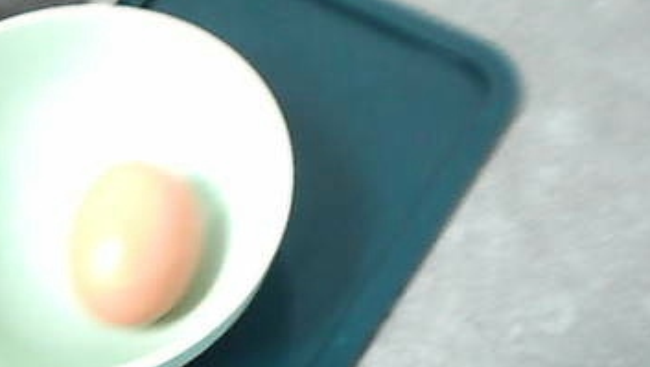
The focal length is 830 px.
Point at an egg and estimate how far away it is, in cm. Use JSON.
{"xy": [139, 218], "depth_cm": 26.2}
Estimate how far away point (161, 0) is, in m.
0.349
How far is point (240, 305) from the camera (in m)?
0.230
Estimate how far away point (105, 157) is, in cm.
30.1
